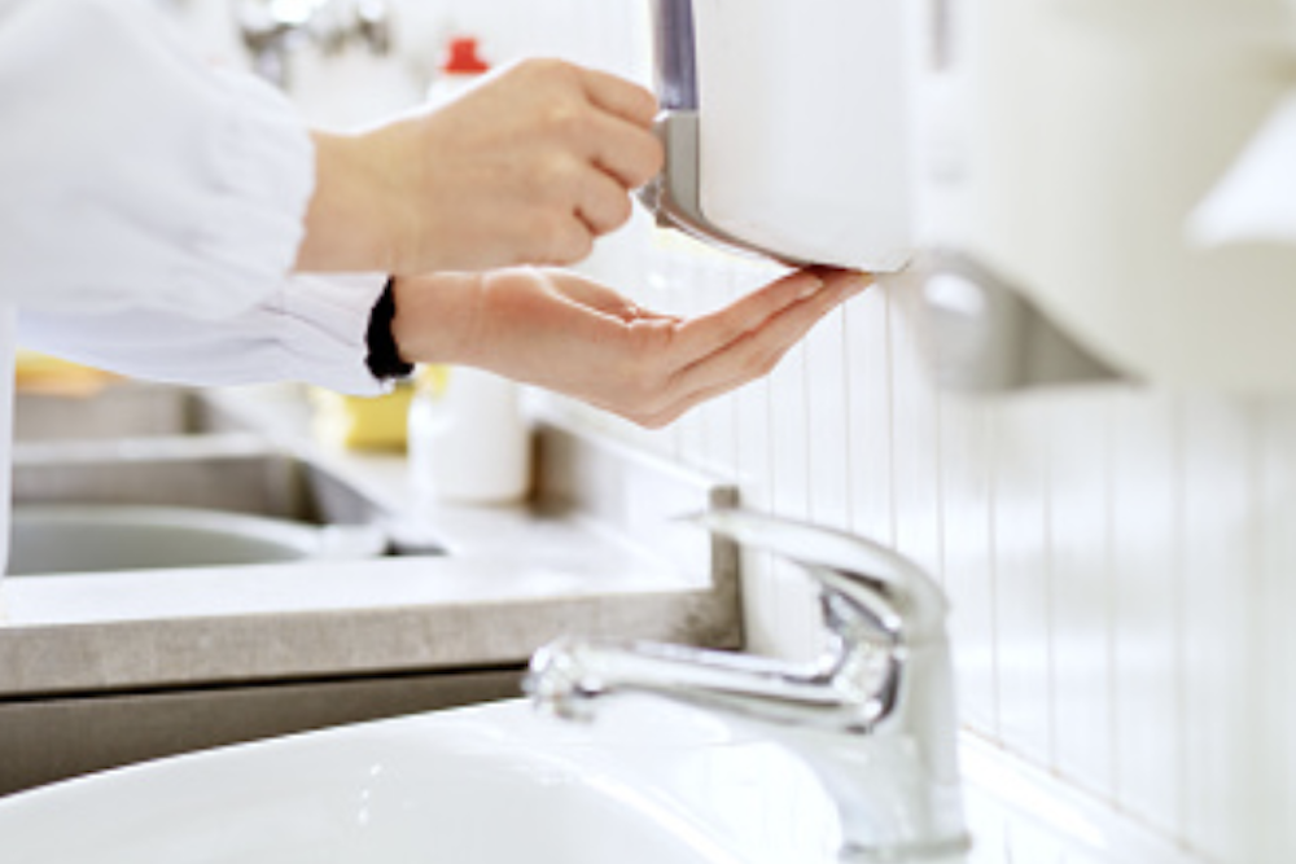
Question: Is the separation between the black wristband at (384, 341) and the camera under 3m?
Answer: Yes

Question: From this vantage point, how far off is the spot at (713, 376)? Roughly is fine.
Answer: About 1.4m from the camera.

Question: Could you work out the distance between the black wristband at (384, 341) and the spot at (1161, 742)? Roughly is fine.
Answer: 0.4m

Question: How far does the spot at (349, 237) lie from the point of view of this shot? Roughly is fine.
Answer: Close to 1.2m.

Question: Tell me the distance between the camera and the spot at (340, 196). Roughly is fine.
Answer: It's about 1.2m away.

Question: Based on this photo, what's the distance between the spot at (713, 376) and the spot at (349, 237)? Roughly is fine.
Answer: Roughly 0.3m in a straight line.

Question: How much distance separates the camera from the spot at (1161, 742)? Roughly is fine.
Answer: Close to 1.2m.

